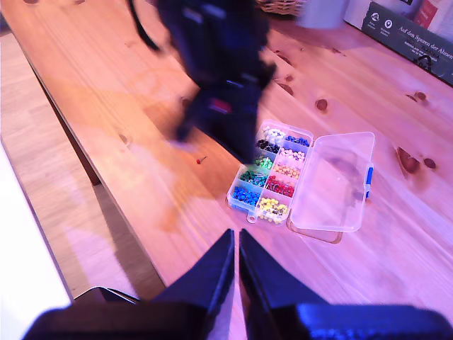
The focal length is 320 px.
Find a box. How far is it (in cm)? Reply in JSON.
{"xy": [333, 185], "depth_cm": 35.8}
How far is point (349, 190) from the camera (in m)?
0.355
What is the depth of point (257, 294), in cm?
8.7
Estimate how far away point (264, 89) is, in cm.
24.1
